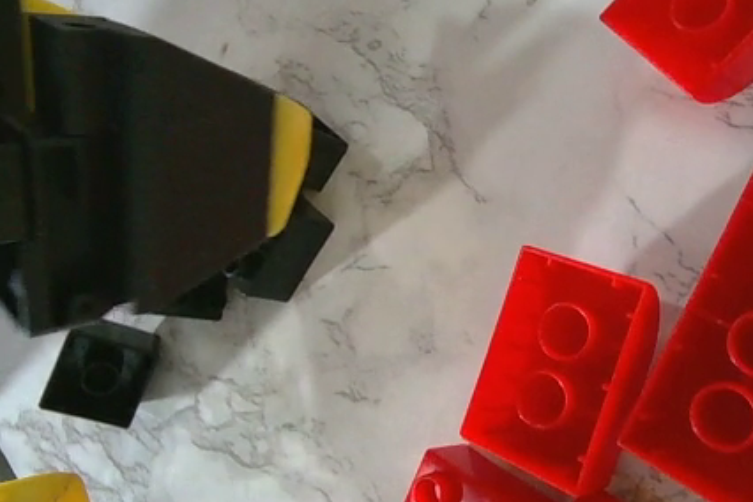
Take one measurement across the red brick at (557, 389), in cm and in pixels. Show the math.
Physical span ≈ 4.7 cm
Edges: (530, 473), (598, 267)
Span in the image = √((598 - 530)² + (473 - 267)²) = 217 px
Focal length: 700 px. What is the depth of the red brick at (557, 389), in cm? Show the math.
Distance from the camera = focal length · physical span / span in the image = 700 · 4.7 / 217 = 15.2 cm
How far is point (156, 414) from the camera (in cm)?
26.2
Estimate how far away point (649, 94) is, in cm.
17.6
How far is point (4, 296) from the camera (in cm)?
14.0
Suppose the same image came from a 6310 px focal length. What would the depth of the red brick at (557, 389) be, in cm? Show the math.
Distance from the camera = focal length · physical span / span in the image = 6310 · 4.7 / 217 = 136.7 cm
